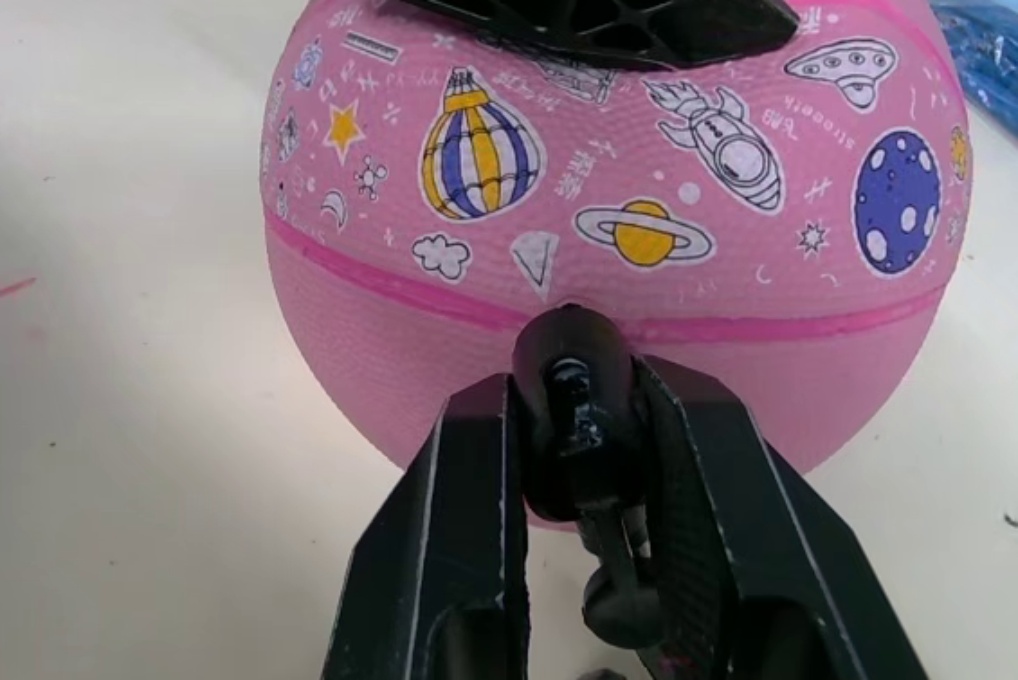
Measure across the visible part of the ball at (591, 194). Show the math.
True span ≈ 13.3 cm
Edges: (263, 194), (968, 194)
Apparent span = 968 - 263 = 705 px
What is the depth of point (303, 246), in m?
0.13
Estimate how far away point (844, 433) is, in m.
0.14
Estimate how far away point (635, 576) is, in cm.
8.7
